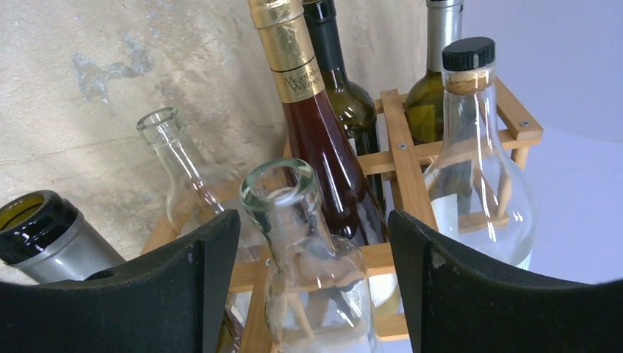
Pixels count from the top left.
Along the camera's axes (x right, y down, z forward), how many centimetres is the brown bottle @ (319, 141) from the gripper's fingertips in x, in y, and in z? Make each value positive if it lies on that axis's positive side of the fingertips.
(0.3, -4.2, 6.6)
